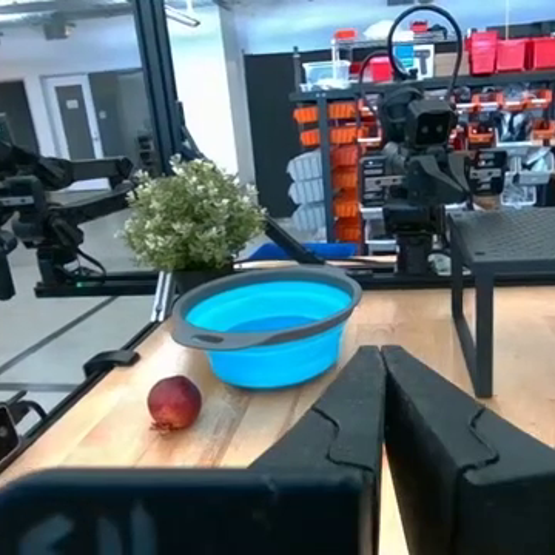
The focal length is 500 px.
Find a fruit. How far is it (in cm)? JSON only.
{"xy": [174, 393], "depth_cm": 44.5}
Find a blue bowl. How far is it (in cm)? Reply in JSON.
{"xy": [262, 316], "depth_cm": 60.9}
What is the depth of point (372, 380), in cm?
8.6
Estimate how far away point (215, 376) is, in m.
0.546
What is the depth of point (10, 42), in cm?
448.2
